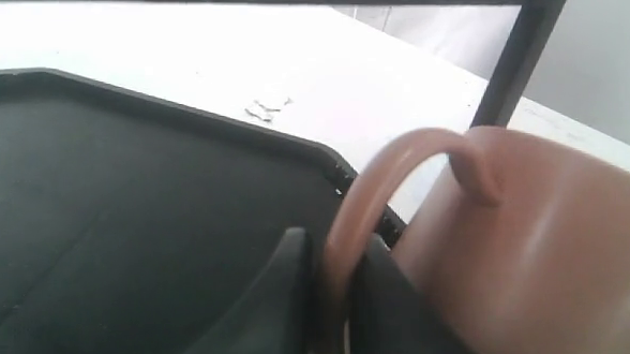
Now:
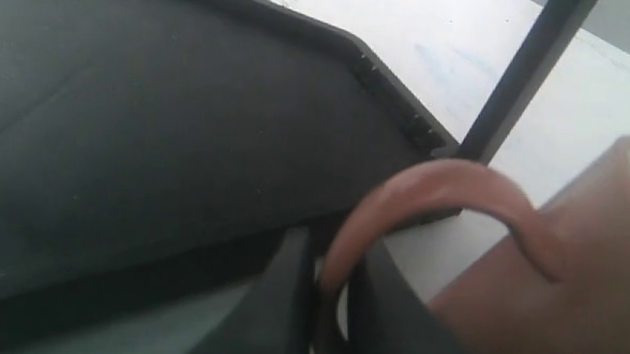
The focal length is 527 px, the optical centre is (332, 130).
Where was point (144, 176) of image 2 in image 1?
[158, 302]
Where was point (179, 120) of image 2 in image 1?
[184, 246]
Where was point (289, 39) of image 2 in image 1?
[273, 155]
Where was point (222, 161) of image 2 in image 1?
[221, 280]
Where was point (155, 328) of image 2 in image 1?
out of view
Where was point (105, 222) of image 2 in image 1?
[130, 347]
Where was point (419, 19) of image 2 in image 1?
[387, 116]
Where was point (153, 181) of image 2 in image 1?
[166, 306]
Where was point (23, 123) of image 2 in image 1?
[57, 266]
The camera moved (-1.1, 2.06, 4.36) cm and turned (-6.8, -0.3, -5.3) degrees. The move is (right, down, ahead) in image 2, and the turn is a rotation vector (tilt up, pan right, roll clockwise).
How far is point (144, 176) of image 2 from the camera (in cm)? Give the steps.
In image 1: (158, 302)
Lens distortion: small
With the camera's turn undone = (158, 302) rotated by (6.8, 0.3, 5.3) degrees = (154, 219)
Parallax in y = 219 - 176 = 43 px
Pixels from centre = 219 - 130 = 89 px
Depth = (focal length * move down - pixels from centre * move ahead) / parallax = (527 * 2.06 - 89 * 4.36) / 43 = (1085.62 - 388.04) / 43 = 697.58 / 43 = 16.2 cm
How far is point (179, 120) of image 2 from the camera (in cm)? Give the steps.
In image 1: (184, 246)
Lens distortion: small
With the camera's turn undone = (184, 246) rotated by (6.8, 0.3, 5.3) degrees = (182, 168)
Parallax in y = 168 - 120 = 48 px
Pixels from centre = 168 - 130 = 38 px
Depth = (focal length * move down - pixels from centre * move ahead) / parallax = (527 * 2.06 - 38 * 4.36) / 48 = (1085.62 - 165.68) / 48 = 919.94 / 48 = 19.2 cm
